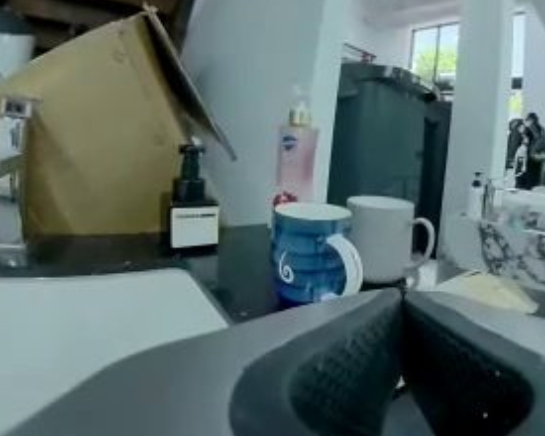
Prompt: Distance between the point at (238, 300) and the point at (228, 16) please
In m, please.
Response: around 1.489 metres

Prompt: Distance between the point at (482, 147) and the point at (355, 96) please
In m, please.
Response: around 0.660 metres

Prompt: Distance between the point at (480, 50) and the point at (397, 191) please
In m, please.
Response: around 0.804 metres

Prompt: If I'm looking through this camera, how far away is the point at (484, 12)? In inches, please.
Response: around 36.7 inches

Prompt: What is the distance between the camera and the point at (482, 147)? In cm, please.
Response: around 107.7 centimetres

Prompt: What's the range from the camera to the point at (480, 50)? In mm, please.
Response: around 993 millimetres

